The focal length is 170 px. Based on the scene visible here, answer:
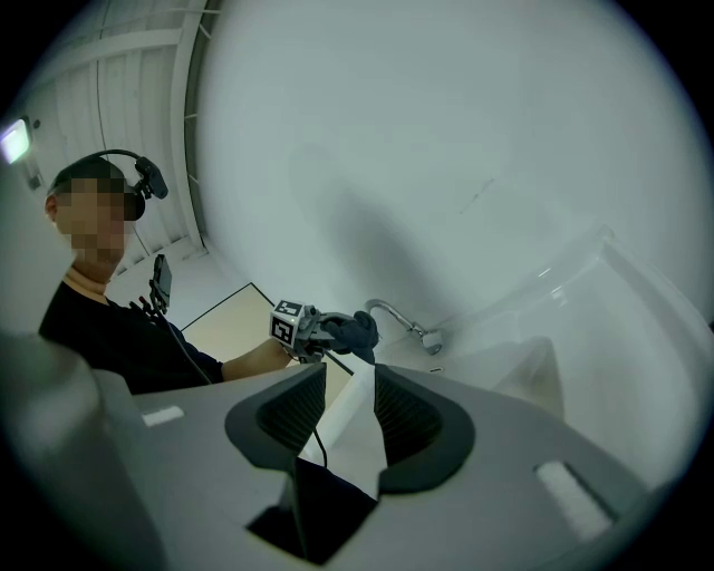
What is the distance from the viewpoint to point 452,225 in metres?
0.325

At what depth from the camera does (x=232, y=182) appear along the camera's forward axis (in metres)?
0.707

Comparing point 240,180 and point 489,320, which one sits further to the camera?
point 240,180

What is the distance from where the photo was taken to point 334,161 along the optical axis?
387 mm

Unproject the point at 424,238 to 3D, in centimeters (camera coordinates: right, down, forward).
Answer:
(16.6, -10.3, 37.5)

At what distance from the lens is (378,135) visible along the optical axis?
0.977 ft

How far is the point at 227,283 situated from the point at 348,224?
1.641 meters

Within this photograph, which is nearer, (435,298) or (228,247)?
(435,298)

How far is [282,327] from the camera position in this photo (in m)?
0.318

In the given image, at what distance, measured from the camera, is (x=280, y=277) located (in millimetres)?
898

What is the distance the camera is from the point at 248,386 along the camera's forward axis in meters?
0.066

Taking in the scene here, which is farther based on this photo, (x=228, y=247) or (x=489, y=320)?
(x=228, y=247)

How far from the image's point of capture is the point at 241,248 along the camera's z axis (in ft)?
3.434

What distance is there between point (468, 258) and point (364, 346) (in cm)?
30.1

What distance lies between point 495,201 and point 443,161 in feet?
0.421

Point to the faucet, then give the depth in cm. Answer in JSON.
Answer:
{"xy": [389, 310], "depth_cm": 49.0}

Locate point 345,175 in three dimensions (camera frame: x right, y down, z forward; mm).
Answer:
(-23, -276, 395)

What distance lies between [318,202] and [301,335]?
0.393m
